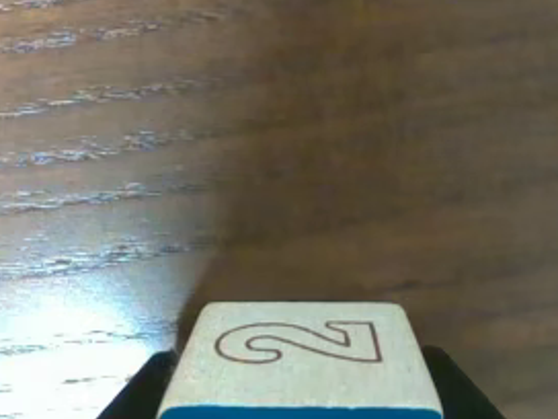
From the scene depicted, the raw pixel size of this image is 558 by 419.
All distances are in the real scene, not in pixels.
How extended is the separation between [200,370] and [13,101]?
48 millimetres

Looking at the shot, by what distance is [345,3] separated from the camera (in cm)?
8.9

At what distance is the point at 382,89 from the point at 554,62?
24mm

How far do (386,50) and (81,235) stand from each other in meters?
0.051

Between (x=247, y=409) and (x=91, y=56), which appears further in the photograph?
(x=91, y=56)

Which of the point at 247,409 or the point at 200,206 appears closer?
the point at 247,409

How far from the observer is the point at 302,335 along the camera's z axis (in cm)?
8.5

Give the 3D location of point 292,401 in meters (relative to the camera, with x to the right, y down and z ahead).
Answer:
(0.001, 0.019, 0.069)

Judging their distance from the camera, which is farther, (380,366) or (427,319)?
(427,319)

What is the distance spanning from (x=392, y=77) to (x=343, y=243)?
2.5 centimetres

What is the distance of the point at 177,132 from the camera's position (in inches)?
3.71

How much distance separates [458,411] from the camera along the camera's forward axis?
0.072 metres

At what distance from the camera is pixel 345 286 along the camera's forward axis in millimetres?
98

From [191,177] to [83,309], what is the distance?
0.026 meters

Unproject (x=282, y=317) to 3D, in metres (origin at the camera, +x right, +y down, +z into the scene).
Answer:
(0.000, 0.014, 0.092)

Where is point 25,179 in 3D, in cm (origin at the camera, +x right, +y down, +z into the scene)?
(-3.7, -0.4, 9.7)

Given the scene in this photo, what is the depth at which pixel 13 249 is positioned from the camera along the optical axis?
9.9 centimetres

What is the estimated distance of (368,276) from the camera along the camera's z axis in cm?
9.7

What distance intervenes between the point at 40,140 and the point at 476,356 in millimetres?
71

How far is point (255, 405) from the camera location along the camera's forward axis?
0.068 m

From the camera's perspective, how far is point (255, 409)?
6.8 cm
